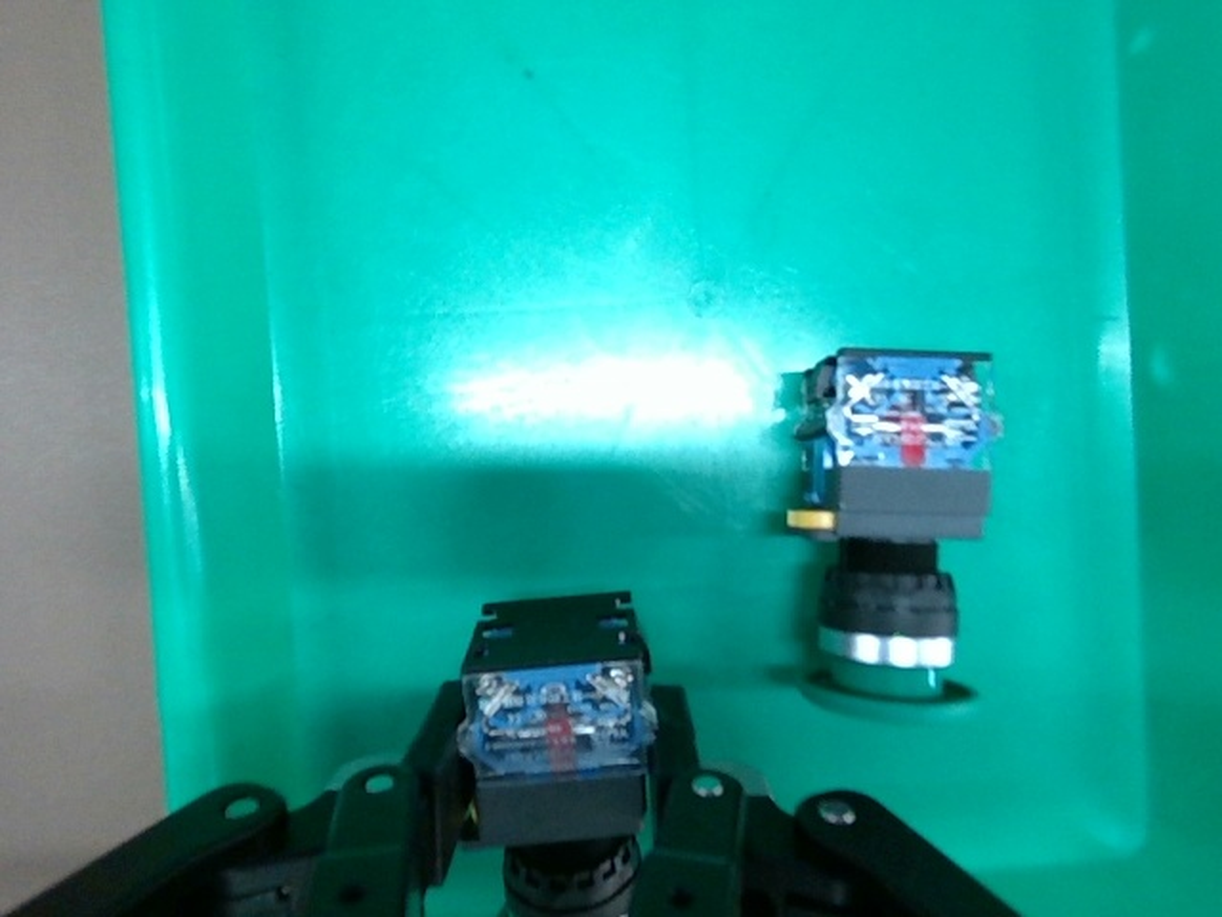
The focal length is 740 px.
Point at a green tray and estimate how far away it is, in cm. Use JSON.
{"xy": [485, 272], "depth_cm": 17.9}
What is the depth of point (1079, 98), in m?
0.18
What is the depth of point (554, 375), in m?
0.18
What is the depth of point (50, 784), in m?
0.18
